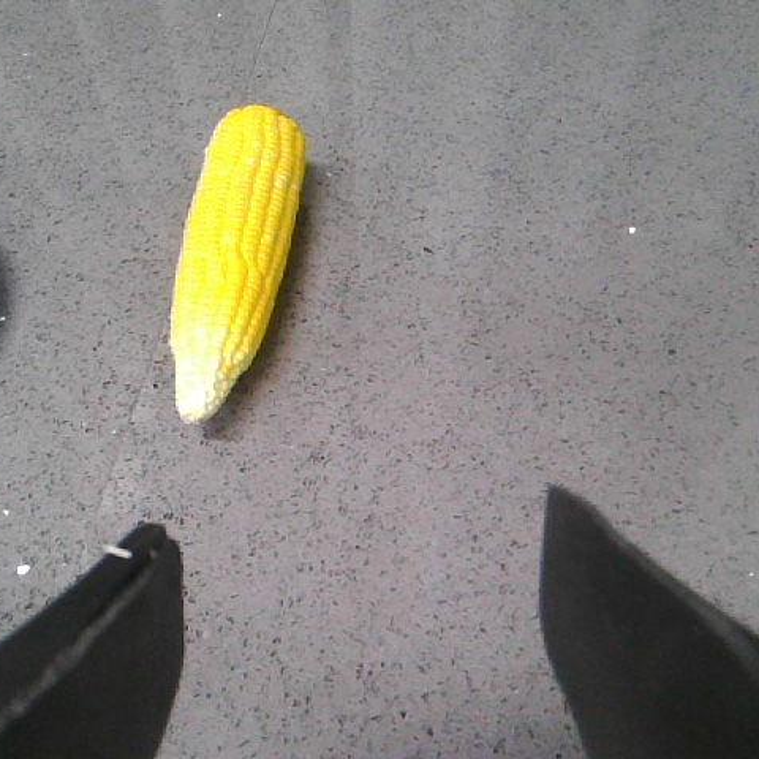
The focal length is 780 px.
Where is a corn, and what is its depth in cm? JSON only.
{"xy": [237, 233], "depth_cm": 34.8}
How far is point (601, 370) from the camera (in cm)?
34.9
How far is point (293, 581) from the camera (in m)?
0.292
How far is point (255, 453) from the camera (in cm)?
32.7
